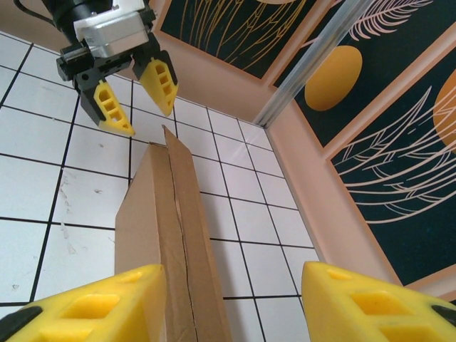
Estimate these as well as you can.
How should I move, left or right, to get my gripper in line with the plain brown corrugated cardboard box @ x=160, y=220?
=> left
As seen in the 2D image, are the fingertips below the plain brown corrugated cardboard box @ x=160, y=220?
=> yes
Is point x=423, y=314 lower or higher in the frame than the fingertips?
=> lower
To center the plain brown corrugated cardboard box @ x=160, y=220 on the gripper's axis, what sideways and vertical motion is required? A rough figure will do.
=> left 63 mm / down 79 mm
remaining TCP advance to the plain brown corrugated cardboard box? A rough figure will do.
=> 140 mm
